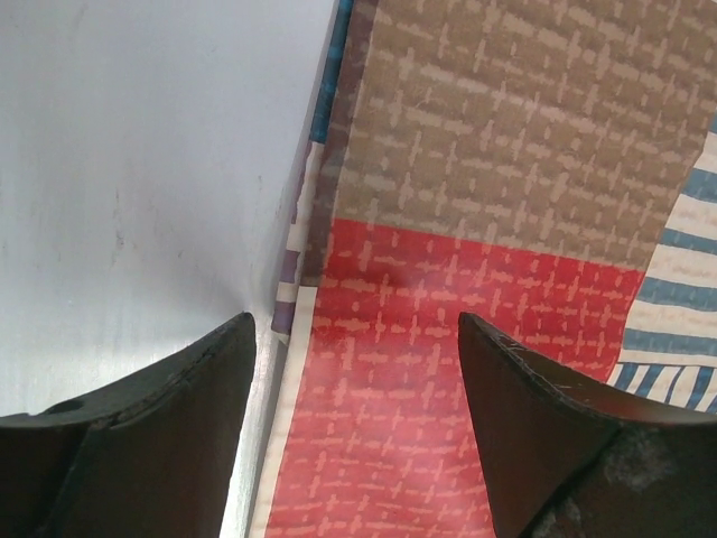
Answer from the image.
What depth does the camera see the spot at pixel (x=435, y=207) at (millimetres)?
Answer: 161
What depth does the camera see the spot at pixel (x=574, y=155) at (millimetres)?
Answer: 172
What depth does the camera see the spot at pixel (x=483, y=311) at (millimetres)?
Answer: 180
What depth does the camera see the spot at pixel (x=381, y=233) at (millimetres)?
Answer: 156
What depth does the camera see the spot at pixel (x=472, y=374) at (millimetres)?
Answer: 131
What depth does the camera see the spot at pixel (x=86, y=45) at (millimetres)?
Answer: 116
